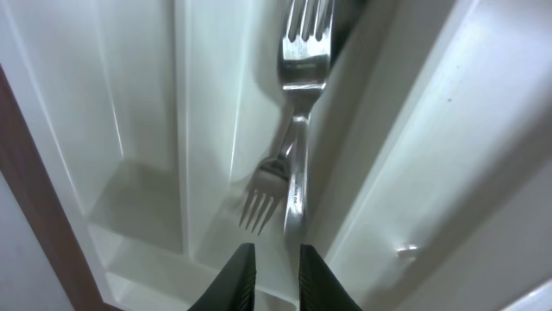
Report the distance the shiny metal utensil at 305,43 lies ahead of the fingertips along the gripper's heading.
About 0.096 metres, forward only.

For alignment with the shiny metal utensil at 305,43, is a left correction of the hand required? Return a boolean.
false

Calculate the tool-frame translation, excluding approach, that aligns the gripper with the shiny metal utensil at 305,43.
Shift 0.017 metres to the right and 0.063 metres up.

